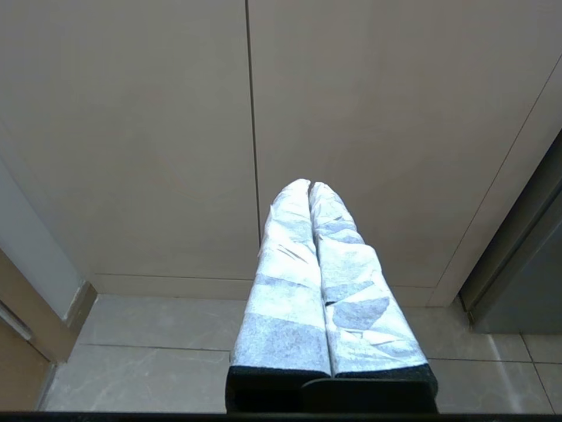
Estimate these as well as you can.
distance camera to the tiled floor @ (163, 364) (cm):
94.5
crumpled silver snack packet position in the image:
Crumpled silver snack packet not visible.
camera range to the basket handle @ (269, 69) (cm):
Not in the image.
